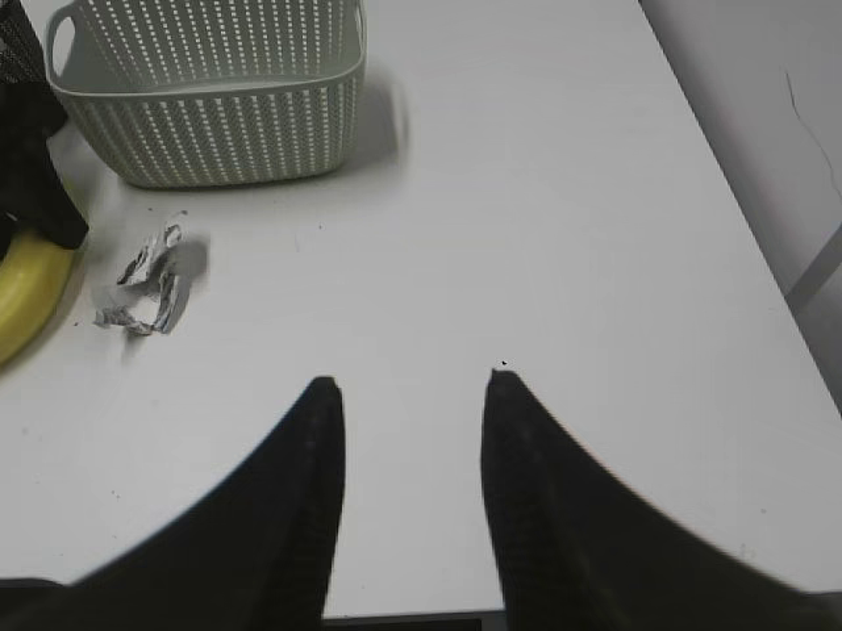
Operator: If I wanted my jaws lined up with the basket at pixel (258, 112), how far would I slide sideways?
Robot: 3.7 inches left.
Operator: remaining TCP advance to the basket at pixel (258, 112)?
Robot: About 12.8 inches.
